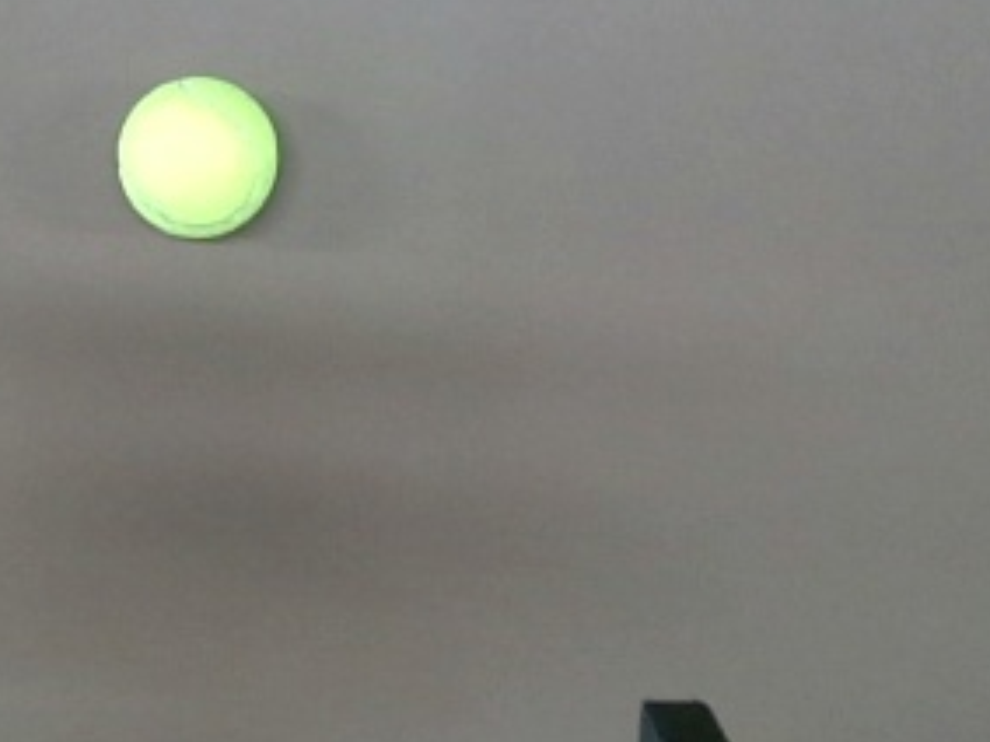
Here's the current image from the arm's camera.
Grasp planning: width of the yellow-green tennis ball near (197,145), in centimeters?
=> Approx. 6.4 cm
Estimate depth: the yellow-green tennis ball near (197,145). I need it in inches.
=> Approx. 21.7 in
